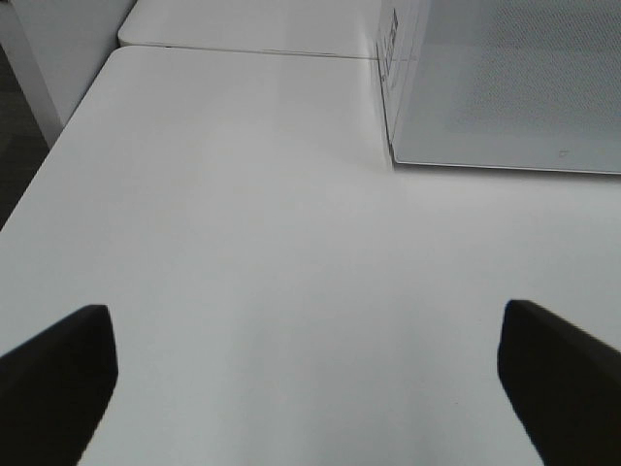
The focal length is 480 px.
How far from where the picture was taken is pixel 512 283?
0.43 m

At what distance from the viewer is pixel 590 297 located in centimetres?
42.2

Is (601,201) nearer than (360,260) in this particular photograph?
No

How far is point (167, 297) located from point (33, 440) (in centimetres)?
33.6

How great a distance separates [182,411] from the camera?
34.9 cm

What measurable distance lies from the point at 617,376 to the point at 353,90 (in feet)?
1.89

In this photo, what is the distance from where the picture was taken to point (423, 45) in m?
0.42

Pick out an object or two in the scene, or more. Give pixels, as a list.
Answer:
- label [389,49]

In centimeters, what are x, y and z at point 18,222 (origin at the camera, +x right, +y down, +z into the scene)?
(-28.0, 1.1, 46.7)

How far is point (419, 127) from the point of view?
47.9 centimetres

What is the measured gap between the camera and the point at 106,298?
1.348 feet

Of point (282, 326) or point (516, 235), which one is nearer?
point (282, 326)

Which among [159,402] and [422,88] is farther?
[422,88]

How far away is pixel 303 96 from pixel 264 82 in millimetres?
61

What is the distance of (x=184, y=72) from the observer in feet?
2.14

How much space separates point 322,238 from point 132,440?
22.8 cm

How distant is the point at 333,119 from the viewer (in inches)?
23.16

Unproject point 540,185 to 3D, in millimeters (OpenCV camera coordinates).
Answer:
(247, -28, 513)
